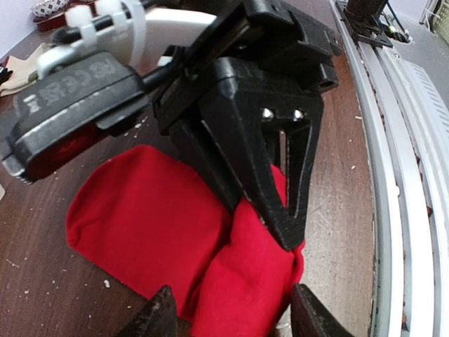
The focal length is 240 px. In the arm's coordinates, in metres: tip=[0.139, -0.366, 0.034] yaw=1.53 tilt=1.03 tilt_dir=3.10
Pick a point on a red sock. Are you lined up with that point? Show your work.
Red sock: pixel (145, 219)
Where the gripper would land if lowered straight down: (233, 295)
Gap right in the picture ≈ -0.052 m
Gap up in the picture ≈ 0.042 m
Picture right, in the arm's axes = (cos(yaw), sin(yaw)) = (cos(1.53), sin(1.53)) = (0.041, 0.999)
Picture up, in the arm's axes = (-sin(yaw), cos(yaw)) = (-0.999, 0.041)
Move = gap right · picture right + gap up · picture up = -0.052 · (0.041, 0.999) + 0.042 · (-0.999, 0.041) = (-0.044, -0.050) m
New position = tip + move = (0.139, -0.366) + (-0.044, -0.050) = (0.095, -0.416) m
Distance to move = √((-0.044)² + (-0.050)²) = 0.067 m
Lined up (within 0.02 m)? 0.067 ≥ 0.02, so no
